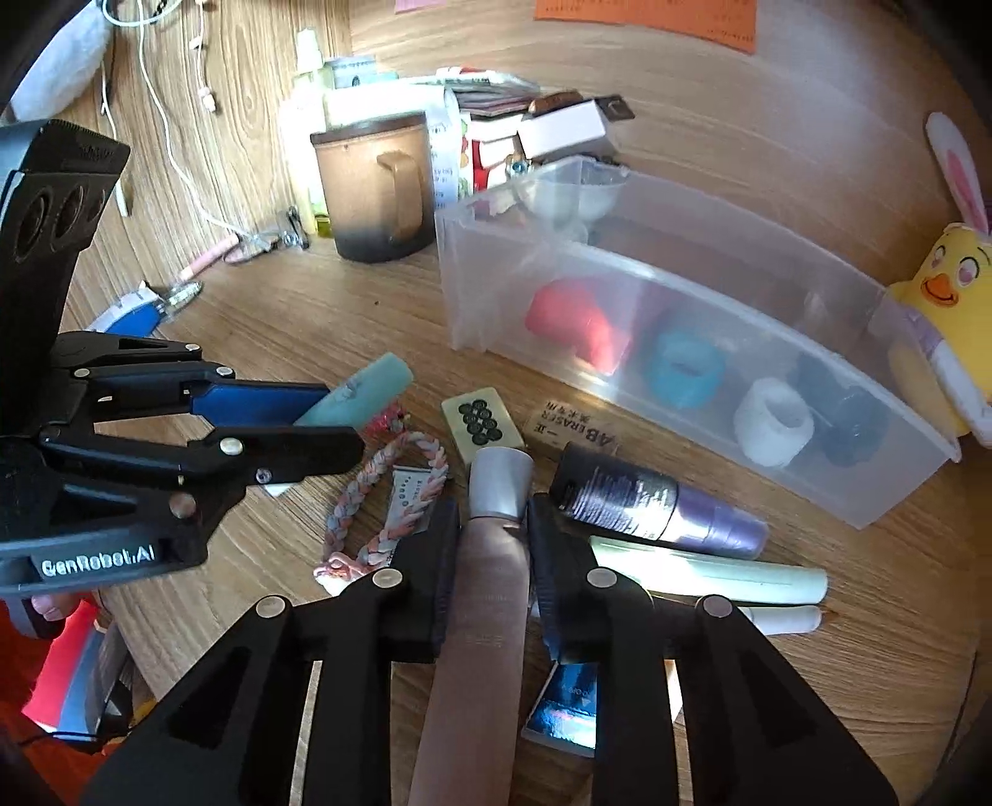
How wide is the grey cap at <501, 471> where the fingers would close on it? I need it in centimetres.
1.9 centimetres
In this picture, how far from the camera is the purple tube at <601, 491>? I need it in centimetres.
11.8 centimetres
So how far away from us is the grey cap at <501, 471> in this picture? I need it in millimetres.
117 millimetres
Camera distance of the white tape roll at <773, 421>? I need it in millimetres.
123 millimetres
